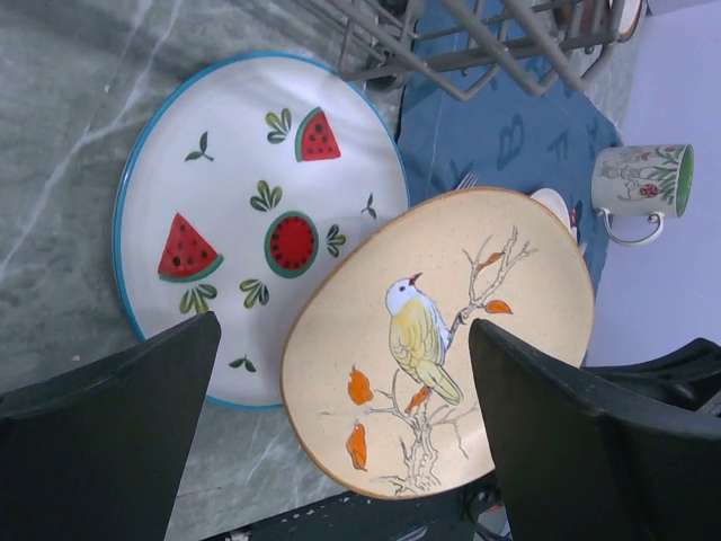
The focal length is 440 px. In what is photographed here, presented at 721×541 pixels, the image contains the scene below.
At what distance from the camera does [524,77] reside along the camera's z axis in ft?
0.632

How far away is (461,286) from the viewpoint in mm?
258

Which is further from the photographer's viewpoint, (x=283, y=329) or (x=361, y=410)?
(x=283, y=329)

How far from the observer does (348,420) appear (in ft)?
0.843

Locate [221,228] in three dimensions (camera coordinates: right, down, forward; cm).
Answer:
(-7.5, -2.5, 24.1)

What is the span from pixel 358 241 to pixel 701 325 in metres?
0.636

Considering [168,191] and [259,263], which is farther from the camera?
[259,263]

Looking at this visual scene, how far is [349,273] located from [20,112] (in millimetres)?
155

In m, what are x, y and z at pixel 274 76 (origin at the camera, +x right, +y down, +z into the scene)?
(-0.047, -0.110, 0.245)

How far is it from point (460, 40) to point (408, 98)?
8.7cm

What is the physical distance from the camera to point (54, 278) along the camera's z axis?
19.6 centimetres

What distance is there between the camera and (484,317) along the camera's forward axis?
275mm

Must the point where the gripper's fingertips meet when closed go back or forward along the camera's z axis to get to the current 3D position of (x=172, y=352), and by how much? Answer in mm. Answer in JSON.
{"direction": "back", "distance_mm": 34}

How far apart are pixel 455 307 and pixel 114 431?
20.4 centimetres

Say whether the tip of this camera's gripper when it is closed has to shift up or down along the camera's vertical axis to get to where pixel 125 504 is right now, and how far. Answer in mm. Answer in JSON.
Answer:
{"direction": "down", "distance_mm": 32}

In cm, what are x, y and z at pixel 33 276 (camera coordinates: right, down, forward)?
(-14.2, 0.1, 19.0)

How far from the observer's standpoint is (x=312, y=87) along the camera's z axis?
26.5 centimetres

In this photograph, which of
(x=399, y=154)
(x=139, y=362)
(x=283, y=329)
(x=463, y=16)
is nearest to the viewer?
(x=139, y=362)

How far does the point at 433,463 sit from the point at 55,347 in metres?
0.229

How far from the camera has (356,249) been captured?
0.215 m

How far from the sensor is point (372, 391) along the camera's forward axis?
10.26 inches

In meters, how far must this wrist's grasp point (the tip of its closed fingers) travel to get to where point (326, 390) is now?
0.104

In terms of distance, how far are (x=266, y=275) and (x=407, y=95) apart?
0.180 meters

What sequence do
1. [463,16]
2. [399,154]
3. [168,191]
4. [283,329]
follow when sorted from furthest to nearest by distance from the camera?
[399,154] > [283,329] > [168,191] > [463,16]

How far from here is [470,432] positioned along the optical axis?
29.8 cm

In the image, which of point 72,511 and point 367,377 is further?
point 367,377

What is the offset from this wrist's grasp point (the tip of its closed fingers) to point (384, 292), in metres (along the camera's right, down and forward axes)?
(0.020, -0.007, 0.088)
